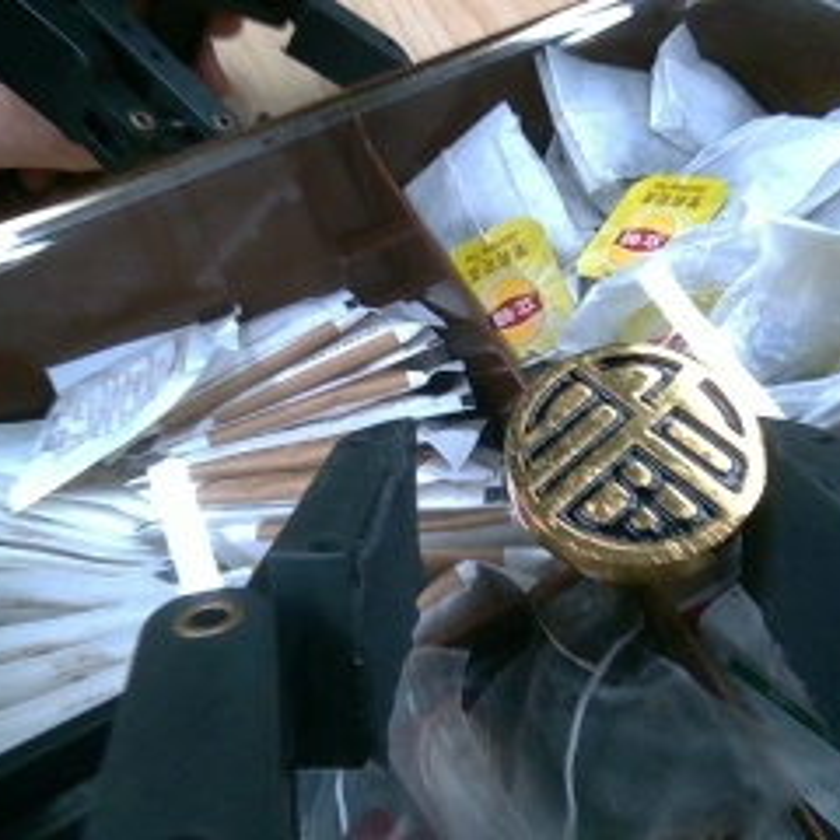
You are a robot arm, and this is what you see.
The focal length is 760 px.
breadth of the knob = 31 mm
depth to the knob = 92 mm
